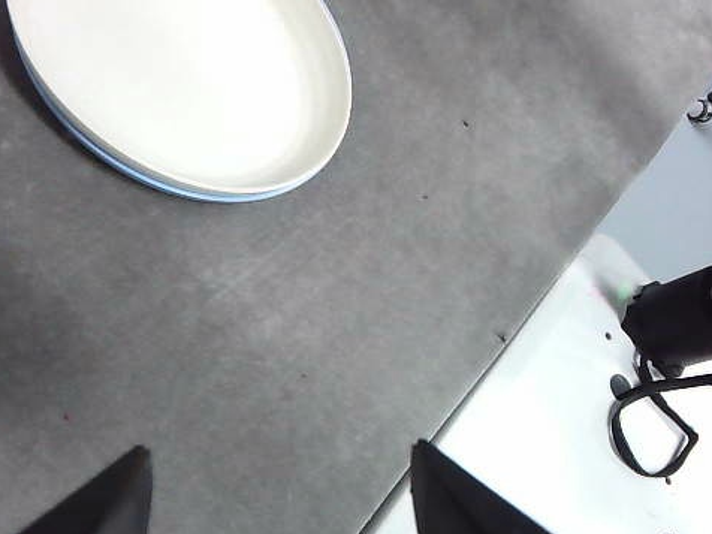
Compute the x-y correction (end-effector frame, no approach) needed to point the gripper at the white plate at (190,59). Use a full sentence. -> Move 2.2 in to the left and 2.5 in up to align with the white plate.
How far from the camera would you say the white plate is? Tell me briefly. -> That's 16.0 in.
